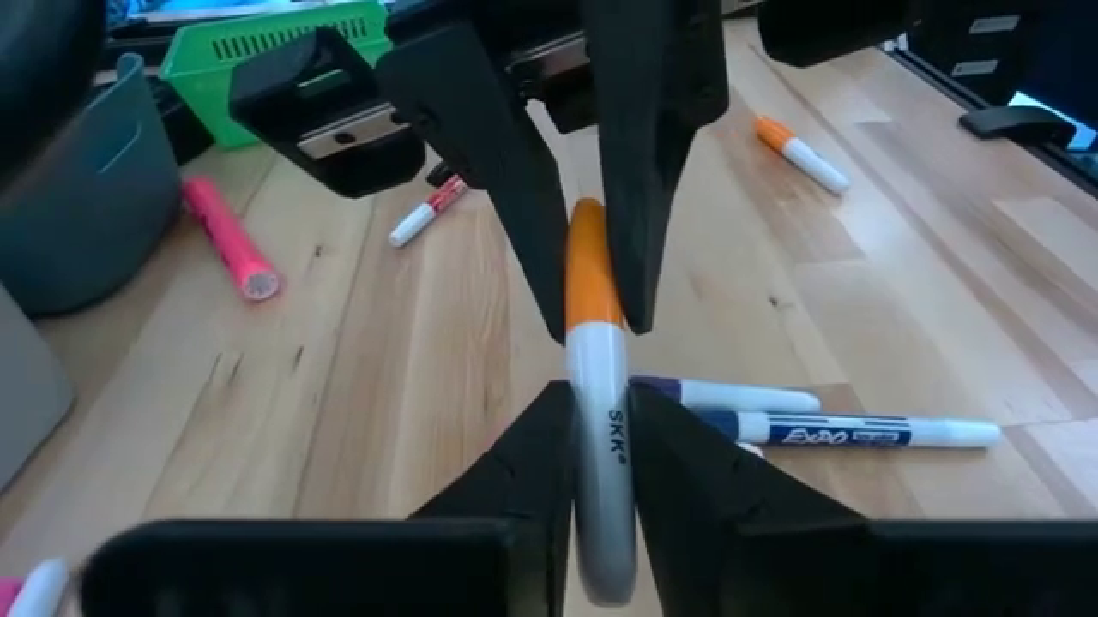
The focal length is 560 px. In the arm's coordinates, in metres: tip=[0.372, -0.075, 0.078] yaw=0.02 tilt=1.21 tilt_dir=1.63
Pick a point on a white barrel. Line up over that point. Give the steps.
White barrel: at (599, 427)
Where the gripper would land: (604, 410)
Gap right in the picture ≈ -0.001 m
Gap up in the picture ≈ -0.010 m
Picture right, in the arm's axes = (cos(yaw), sin(yaw)) = (cos(0.02), sin(0.02)) = (1.000, 0.020)
Picture up, in the arm's axes = (-sin(yaw), cos(yaw)) = (-0.020, 1.000)
Move = gap right × picture right + gap up × picture up = -0.001 × (1.000, 0.020) + (-0.010) × (-0.020, 1.000) = (-0.001, -0.010) m
New position = tip + move = (0.372, -0.075) + (-0.001, -0.010) = (0.371, -0.085) m
Distance to move = √((-0.001)² + (-0.010)²) = 0.010 m
Lined up to begin with (within 0.02 m)? 0.010 < 0.02, so yes
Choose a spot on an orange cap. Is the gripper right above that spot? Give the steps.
Orange cap: at (589, 293)
Where the gripper would land: (604, 410)
Gap right in the picture ≈ -0.002 m
Gap up in the picture ≈ 0.020 m
Picture right, in the arm's axes = (cos(yaw), sin(yaw)) = (cos(0.02), sin(0.02)) = (1.000, 0.020)
Picture up, in the arm's axes = (-sin(yaw), cos(yaw)) = (-0.020, 1.000)
Move = gap right × picture right + gap up × picture up = -0.002 × (1.000, 0.020) + 0.020 × (-0.020, 1.000) = (-0.002, 0.020) m
New position = tip + move = (0.372, -0.075) + (-0.002, 0.020) = (0.370, -0.055) m
Distance to move = √((-0.002)² + 0.020²) = 0.02010 m
Lined up (within 0.02 m)? 0.02010 ≥ 0.02, so no
